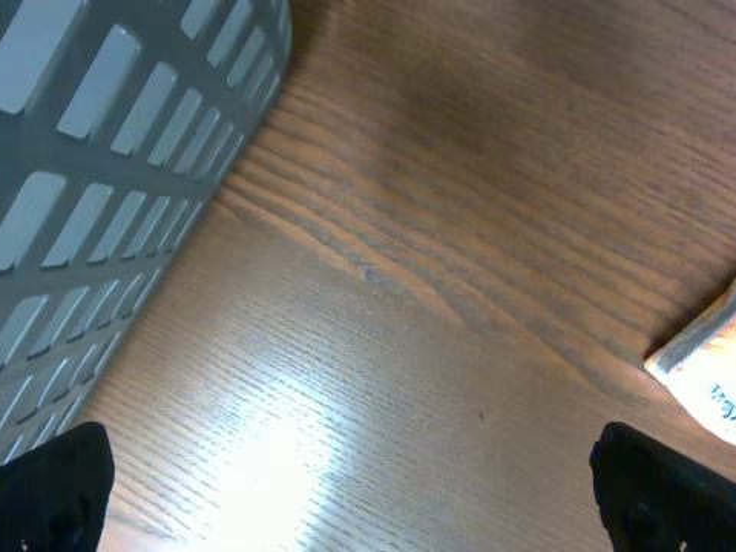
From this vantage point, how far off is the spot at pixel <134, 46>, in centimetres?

~12.5cm

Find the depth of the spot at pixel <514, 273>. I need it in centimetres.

~27.1cm

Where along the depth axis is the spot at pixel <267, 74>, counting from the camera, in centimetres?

~23.9cm

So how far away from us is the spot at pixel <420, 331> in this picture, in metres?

~0.274m

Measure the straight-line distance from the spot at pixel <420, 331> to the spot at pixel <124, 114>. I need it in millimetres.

~184mm

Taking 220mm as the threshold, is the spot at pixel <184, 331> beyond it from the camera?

yes

